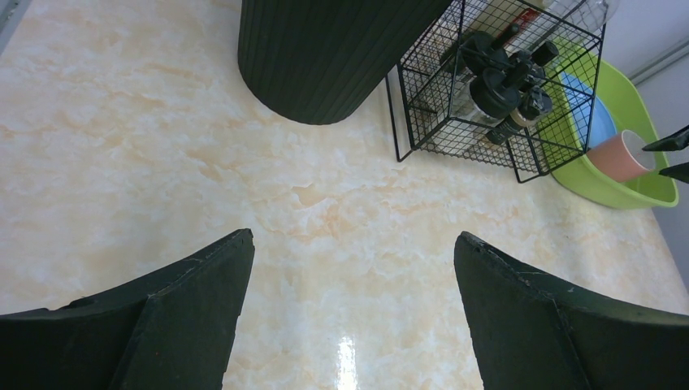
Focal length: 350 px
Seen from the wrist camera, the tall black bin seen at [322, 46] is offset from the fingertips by three centimetres to the left.
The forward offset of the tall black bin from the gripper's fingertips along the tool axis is twenty-five centimetres.
